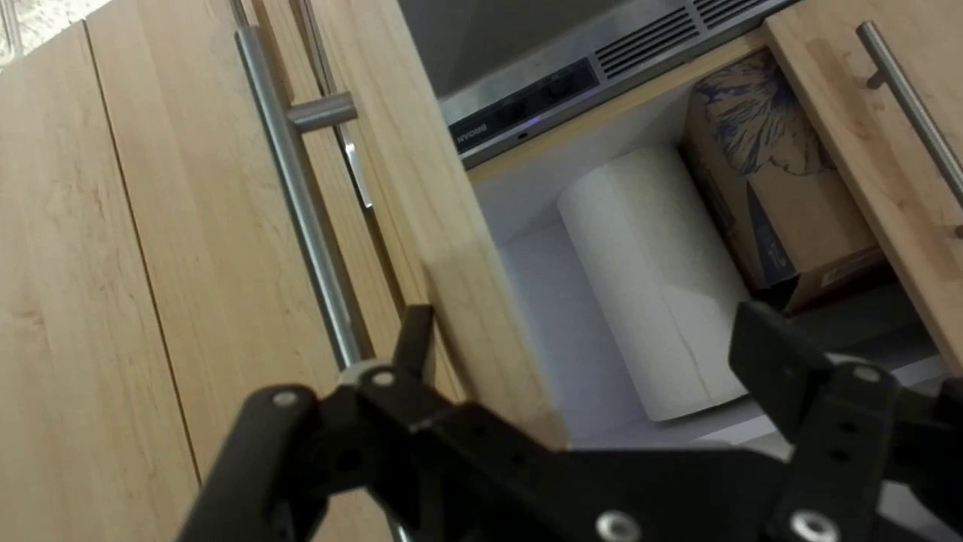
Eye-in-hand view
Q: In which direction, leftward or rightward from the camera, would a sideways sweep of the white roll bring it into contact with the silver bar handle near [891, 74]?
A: Rightward.
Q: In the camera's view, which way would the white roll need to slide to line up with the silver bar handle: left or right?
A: Right.
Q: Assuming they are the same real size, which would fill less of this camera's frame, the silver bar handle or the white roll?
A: The white roll.
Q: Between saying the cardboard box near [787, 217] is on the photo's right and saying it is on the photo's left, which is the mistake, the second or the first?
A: The second.
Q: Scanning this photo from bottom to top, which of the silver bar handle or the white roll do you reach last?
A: The silver bar handle.
